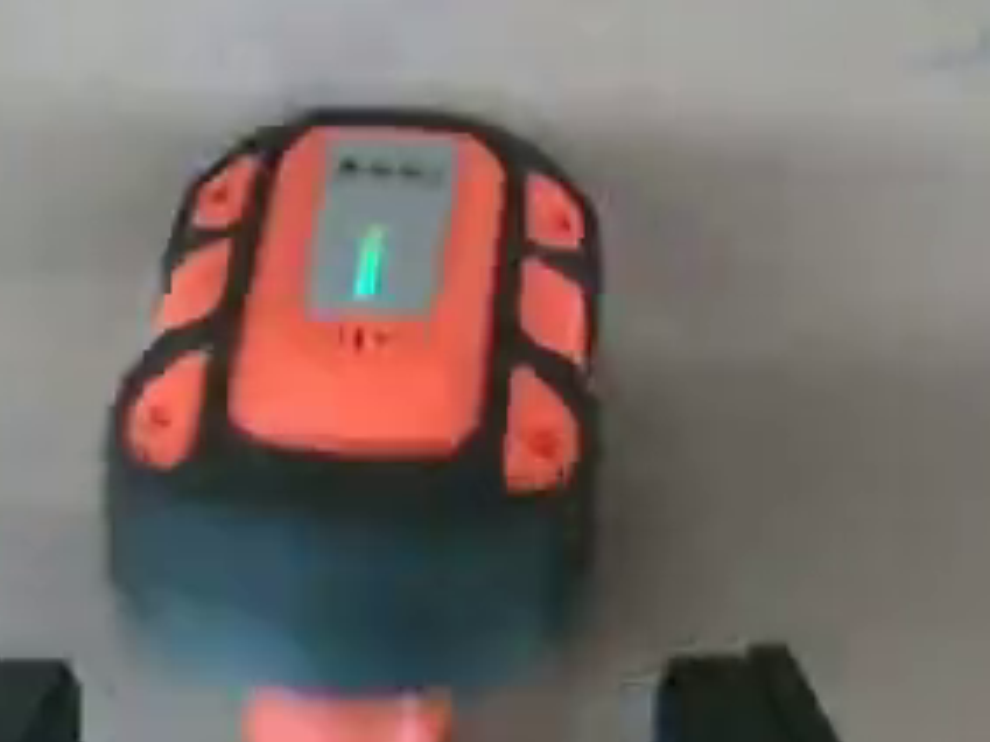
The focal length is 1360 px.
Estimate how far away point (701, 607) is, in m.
0.268
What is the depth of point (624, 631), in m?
0.269
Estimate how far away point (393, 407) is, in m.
0.178
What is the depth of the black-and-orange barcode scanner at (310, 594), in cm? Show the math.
Real size ≈ 6.0 cm
Opposite edges: (121, 591), (576, 599)
Size in the image = √((576 − 121)² + (599 − 591)²) = 455 px
Distance = focal length × real size ÷ size in the image = 1360 × 6.0 ÷ 455 = 17.9 cm
